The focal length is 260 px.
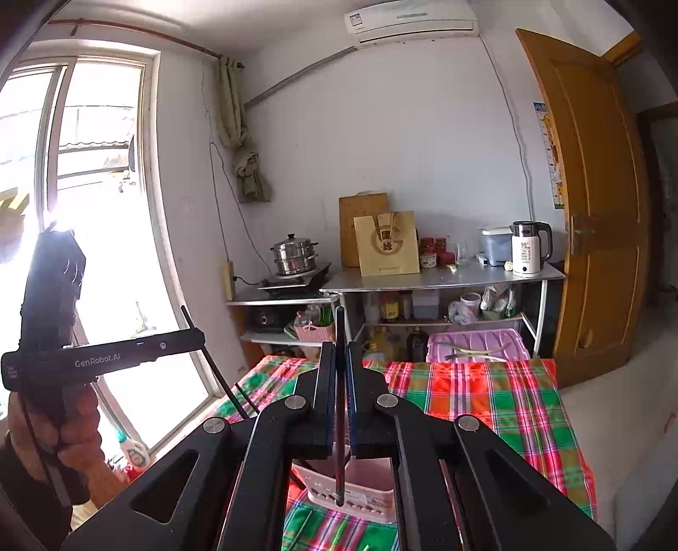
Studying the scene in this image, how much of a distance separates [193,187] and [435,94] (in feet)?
5.023

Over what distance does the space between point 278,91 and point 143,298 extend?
1.665 m

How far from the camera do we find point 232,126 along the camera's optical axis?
1.356 metres

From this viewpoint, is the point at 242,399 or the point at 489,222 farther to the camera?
the point at 489,222

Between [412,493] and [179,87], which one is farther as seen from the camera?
[179,87]

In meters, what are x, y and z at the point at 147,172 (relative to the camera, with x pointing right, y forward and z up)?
(-1.028, 1.040, 0.609)

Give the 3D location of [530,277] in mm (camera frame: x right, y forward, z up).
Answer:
(838, 905, 31)

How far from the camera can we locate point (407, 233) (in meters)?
1.257

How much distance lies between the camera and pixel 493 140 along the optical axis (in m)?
1.146

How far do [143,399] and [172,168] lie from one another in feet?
4.283

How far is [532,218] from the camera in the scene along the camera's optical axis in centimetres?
120.1

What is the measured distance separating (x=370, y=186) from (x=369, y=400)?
1568mm

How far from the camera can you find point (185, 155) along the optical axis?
3.862 ft

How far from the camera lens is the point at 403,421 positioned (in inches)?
2.55

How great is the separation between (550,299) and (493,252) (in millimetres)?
398

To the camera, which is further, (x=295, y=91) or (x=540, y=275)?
(x=295, y=91)

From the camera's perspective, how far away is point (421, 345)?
1.529 meters

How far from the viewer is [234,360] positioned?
1549 mm

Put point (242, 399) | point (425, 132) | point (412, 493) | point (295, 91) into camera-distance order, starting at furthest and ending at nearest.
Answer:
1. point (295, 91)
2. point (425, 132)
3. point (242, 399)
4. point (412, 493)

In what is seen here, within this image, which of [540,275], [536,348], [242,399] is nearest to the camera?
[242,399]

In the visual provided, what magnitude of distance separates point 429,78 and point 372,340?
170.7 centimetres

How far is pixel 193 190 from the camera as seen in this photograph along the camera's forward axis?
126.3 cm

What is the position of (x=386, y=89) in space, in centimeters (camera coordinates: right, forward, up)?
(30.6, 125.9, 120.2)
